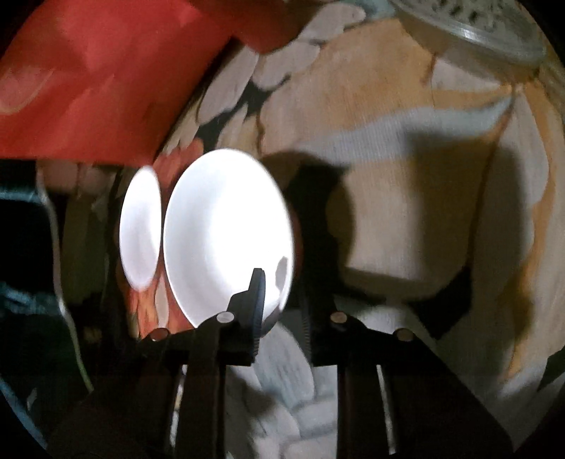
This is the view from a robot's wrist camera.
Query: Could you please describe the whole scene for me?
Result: Two smooth white oval objects, one larger than the other, rest on a surface with a leafy or floral pattern in tan, grey and black. A red object fills the upper left, and part of a silver, perforated metal item shows at the upper right. Dark gripper parts reach in from the bottom of the view.
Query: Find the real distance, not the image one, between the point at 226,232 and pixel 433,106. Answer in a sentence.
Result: Measured in 3D, the distance from the point at 226,232 to pixel 433,106 is 167 millimetres.
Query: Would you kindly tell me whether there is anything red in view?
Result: Yes, there is.
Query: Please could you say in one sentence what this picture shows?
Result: It shows a close view from behind a dark gripper of white oval objects on a patterned cloth-like surface, with a red object and a silver metal item near the top.
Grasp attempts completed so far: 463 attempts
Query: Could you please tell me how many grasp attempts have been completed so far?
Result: 463 attempts
